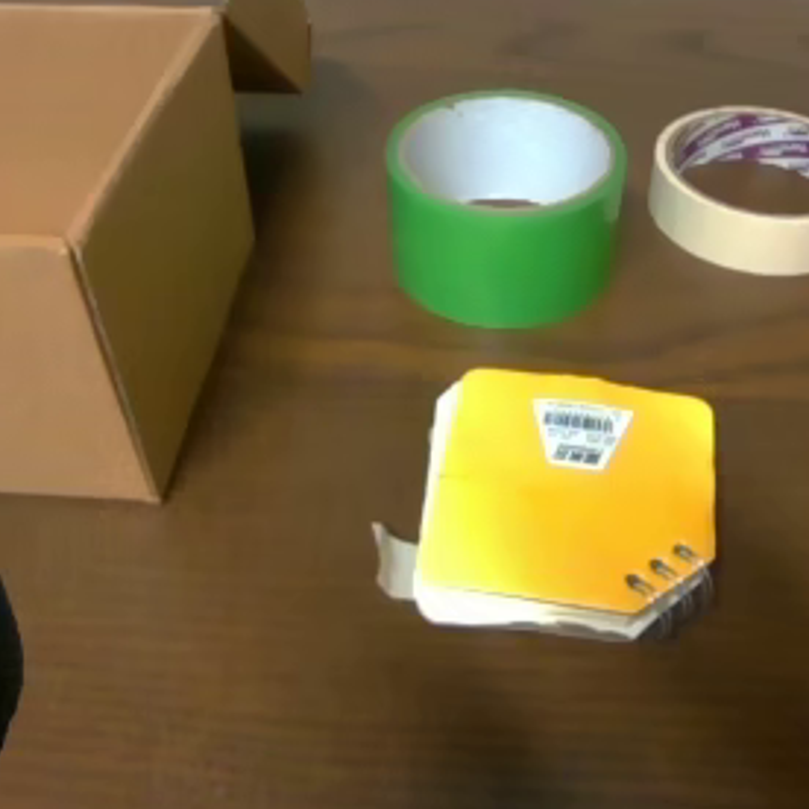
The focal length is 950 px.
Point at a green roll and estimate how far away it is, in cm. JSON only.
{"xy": [505, 156], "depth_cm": 39.8}
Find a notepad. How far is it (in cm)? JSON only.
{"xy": [570, 485], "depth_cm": 27.5}
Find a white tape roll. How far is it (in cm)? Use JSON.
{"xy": [772, 244], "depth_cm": 37.0}
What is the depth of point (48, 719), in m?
0.240
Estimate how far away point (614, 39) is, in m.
0.535
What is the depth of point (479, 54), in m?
0.519
